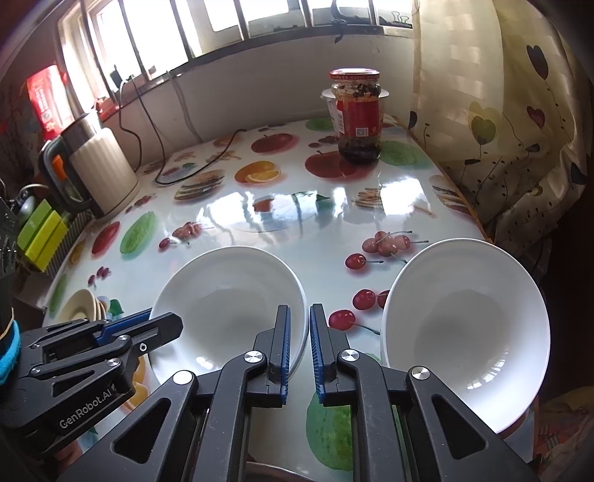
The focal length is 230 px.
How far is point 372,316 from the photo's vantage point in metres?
0.169

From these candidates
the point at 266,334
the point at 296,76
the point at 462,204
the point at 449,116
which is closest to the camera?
the point at 266,334

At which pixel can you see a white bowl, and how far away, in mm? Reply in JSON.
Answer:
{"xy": [227, 300], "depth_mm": 162}

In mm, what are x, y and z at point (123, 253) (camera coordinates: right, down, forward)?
(-272, 3, 284)

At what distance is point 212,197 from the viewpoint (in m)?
0.319

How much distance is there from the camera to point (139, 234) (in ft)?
0.999

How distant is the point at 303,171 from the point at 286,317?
0.830 feet

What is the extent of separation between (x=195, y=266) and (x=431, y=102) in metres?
0.464

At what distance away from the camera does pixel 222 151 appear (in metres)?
0.429

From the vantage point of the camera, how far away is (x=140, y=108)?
0.415m

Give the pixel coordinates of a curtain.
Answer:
(501, 148)

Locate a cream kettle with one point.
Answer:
[100, 167]

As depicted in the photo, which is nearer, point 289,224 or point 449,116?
point 289,224

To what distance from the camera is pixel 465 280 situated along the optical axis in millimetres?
114

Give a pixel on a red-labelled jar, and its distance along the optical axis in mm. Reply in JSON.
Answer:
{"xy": [358, 115], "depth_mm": 248}

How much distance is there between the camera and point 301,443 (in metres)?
0.118

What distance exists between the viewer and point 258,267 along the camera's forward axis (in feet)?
0.499

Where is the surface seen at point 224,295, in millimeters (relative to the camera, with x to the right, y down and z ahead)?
(-53, 33, 162)

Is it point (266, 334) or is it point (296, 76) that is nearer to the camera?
point (266, 334)

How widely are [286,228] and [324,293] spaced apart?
0.293 feet

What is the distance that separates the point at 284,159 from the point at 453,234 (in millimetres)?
271
